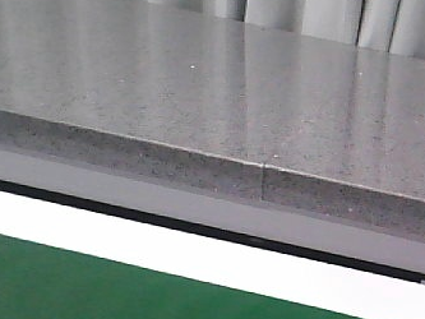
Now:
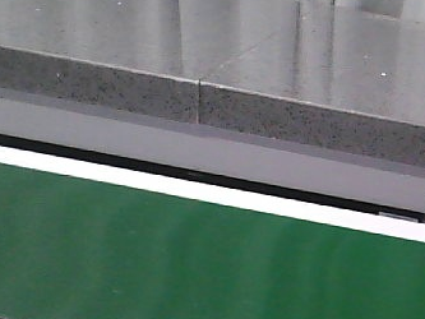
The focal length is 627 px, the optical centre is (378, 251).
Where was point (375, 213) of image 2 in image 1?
[418, 282]
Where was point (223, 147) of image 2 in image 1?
[282, 220]
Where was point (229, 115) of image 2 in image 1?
[288, 193]
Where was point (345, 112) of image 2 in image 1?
[392, 195]
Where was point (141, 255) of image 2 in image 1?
out of view
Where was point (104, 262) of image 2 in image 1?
out of view
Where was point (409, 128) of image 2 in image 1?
out of view
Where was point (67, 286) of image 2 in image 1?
out of view
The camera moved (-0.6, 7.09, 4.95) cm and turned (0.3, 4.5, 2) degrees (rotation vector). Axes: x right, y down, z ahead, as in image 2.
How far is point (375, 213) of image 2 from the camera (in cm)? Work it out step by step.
Same point in image 1: (418, 282)
Lens distortion: small
With the camera's turn undone = (418, 282) rotated by (-0.3, -4.5, -2) degrees = (370, 285)
Parallax in y = 285 − 213 = 72 px
Pixels from centre = 285 − 251 = 34 px
Depth = (focal length × move down − pixels from centre × move ahead) / parallax = (627 × 7.09 − 34 × 4.95) / 72 = (4445.43 − 168.3) / 72 = 4277.13 / 72 = 59.4 cm
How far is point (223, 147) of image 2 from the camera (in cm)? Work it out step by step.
Same point in image 1: (282, 220)
Lens distortion: small
With the camera's turn undone = (282, 220) rotated by (-0.3, -4.5, -2) degrees = (230, 227)
Parallax in y = 227 − 147 = 80 px
Pixels from centre = 227 − 251 = -24 px
Depth = (focal length × move down − pixels from centre × move ahead) / parallax = (627 × 7.09 − (-24) × 4.95) / 80 = (4445.43 − (-118.8)) / 80 = 4564.23 / 80 = 57.1 cm
